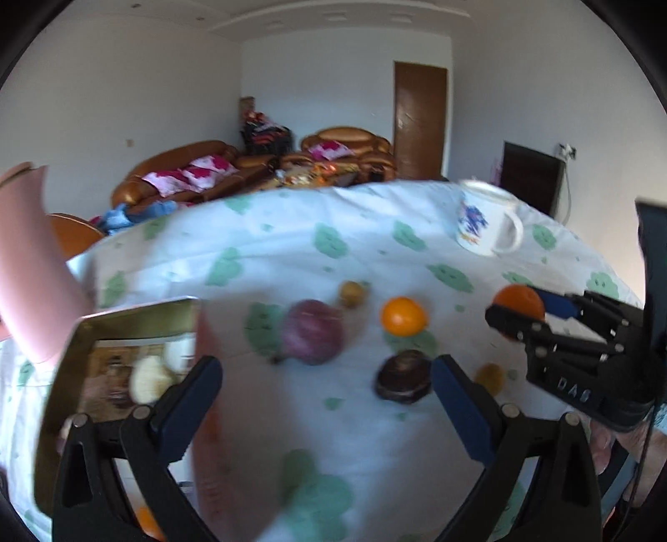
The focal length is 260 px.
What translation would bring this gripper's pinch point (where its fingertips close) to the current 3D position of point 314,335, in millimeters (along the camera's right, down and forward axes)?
(-7, -1, 39)

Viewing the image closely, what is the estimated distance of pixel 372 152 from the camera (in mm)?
3170

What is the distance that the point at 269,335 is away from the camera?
21.8 centimetres

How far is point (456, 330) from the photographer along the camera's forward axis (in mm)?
216

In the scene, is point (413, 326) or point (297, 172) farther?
point (297, 172)

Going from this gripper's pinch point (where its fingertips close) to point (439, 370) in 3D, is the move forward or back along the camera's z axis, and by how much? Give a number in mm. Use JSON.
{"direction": "back", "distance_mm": 33}

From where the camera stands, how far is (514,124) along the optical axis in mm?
1457

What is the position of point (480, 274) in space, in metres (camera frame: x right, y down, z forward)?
(0.203, -0.015, 0.291)

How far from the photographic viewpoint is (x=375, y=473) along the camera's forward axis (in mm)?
122

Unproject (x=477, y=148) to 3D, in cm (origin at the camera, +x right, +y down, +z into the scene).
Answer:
(186.4, -167.5, 238.5)

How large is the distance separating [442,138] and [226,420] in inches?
178.22

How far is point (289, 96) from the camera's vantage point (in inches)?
131.38

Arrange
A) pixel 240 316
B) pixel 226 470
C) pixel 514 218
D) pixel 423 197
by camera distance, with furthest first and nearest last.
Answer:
1. pixel 423 197
2. pixel 514 218
3. pixel 240 316
4. pixel 226 470

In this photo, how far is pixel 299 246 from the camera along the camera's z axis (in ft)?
1.121

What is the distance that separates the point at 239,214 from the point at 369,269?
7.70 inches

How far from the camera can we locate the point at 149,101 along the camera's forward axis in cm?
176.8

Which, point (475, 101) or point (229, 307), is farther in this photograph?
point (475, 101)

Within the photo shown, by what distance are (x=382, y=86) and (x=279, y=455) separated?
175.29 inches

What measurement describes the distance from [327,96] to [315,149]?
119.9 centimetres

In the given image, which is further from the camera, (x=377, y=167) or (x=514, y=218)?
(x=377, y=167)

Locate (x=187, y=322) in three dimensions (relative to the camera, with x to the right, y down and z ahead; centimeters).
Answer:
(-12.4, 3.3, 20.3)

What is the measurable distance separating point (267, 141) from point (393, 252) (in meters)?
3.837

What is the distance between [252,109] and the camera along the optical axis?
349.8cm

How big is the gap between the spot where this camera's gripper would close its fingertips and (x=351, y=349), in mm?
81

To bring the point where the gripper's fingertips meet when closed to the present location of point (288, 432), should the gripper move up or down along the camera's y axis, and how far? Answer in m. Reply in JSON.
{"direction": "down", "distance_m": 0.063}

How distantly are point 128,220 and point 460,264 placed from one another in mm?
1344

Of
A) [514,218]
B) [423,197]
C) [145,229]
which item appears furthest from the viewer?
[423,197]
